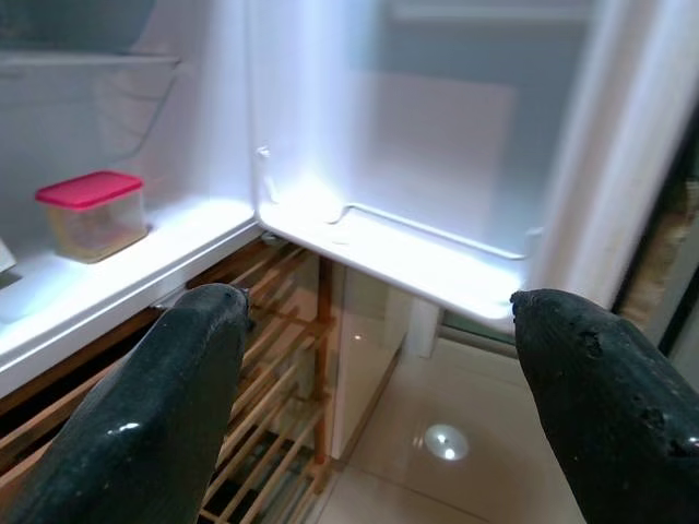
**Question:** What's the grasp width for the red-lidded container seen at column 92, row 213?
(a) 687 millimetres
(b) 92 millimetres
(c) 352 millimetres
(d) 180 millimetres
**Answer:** (b) 92 millimetres

